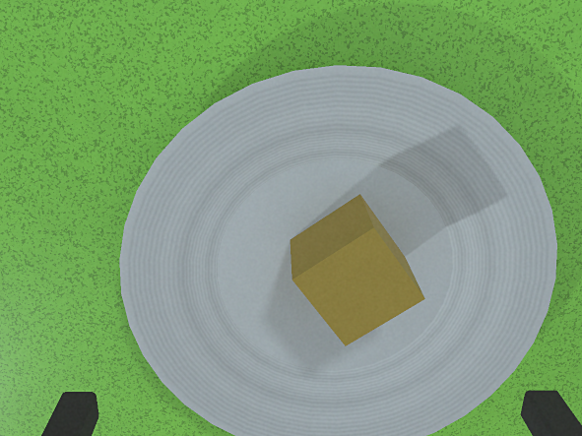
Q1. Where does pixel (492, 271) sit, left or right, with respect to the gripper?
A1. Right.

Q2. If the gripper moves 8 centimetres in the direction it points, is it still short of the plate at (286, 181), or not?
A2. Yes.

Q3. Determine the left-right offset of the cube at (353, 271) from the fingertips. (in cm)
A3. 2 centimetres right.

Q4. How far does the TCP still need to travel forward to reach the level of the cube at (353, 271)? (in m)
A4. 0.09 metres.

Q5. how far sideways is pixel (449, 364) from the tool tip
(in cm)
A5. 7 centimetres right.

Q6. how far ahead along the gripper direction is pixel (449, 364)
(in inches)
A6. 4 inches.

